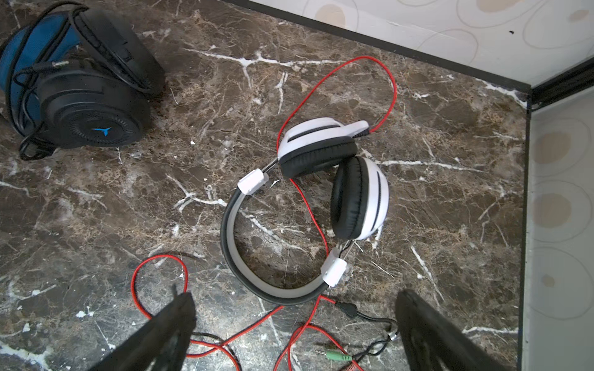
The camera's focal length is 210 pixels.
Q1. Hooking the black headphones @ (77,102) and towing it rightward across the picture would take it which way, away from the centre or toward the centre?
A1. toward the centre

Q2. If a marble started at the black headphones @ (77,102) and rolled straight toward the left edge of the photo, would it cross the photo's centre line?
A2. no

